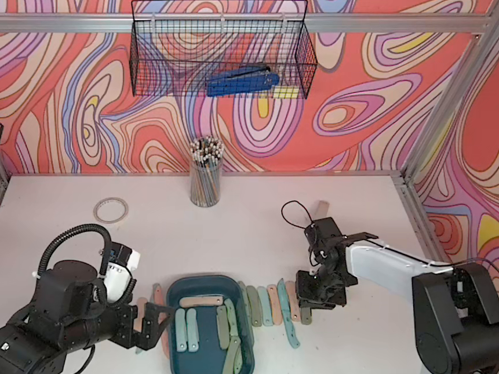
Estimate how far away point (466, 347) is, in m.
0.503
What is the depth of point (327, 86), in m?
1.052
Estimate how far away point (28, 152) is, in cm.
120.0
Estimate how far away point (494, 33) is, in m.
0.915
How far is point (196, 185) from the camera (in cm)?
110.1
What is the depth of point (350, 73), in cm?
103.7
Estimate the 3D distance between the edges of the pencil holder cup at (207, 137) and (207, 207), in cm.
19.7
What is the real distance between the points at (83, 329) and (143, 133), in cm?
70.5
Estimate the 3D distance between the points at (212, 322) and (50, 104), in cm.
68.0
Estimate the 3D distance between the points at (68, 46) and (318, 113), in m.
0.650
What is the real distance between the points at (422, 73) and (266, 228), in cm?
53.1
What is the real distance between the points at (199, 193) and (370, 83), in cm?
50.4
